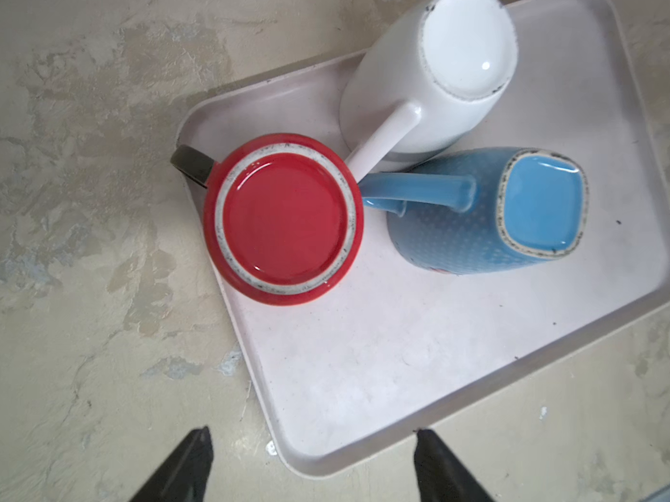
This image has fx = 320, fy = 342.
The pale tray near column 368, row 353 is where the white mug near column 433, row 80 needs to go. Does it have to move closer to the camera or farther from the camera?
Farther

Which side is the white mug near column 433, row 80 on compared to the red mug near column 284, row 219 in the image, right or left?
Right

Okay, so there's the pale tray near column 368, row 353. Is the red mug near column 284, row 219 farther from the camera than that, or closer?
Closer

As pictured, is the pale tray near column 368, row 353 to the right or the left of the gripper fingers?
Right

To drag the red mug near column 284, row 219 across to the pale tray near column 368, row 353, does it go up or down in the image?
Down

